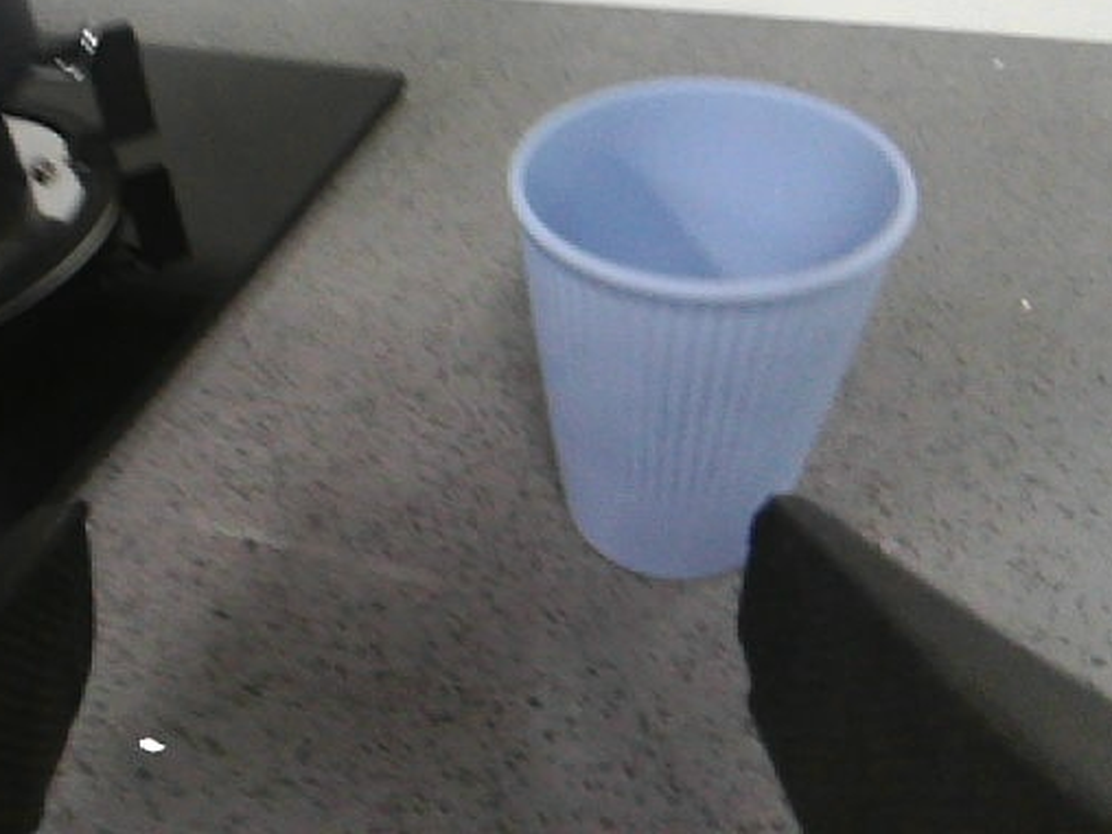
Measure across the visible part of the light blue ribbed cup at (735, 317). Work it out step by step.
True span ≈ 7.1 cm
Endpoints: (540, 352), (876, 293)
Span in pixels = sqrt((876 - 540)^2 + (352 - 293)^2) = 341 px
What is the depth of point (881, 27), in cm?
49.0
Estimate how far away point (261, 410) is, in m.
0.33
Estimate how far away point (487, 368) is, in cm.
34.0
